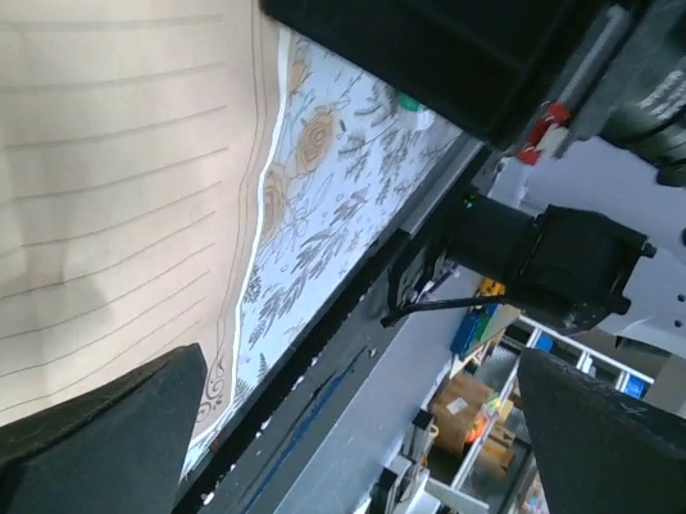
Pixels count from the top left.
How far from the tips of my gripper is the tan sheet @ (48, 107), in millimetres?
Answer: 95
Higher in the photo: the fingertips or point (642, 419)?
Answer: the fingertips
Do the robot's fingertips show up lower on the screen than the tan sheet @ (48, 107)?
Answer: yes
